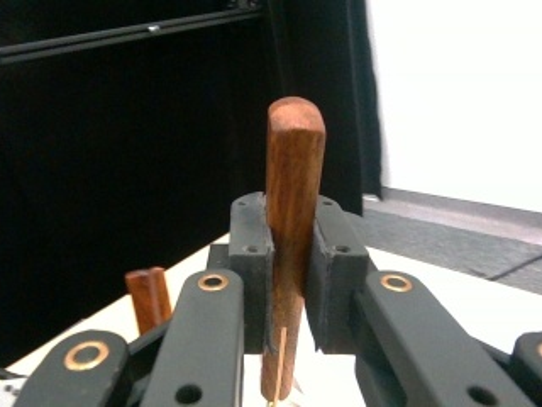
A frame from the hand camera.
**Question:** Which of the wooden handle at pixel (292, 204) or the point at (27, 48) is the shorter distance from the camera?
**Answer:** the wooden handle at pixel (292, 204)

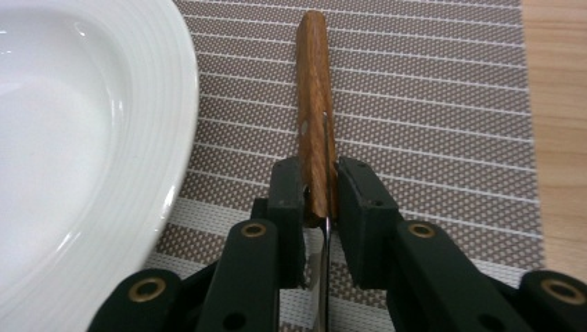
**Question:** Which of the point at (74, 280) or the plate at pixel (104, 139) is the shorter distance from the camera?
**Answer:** the point at (74, 280)

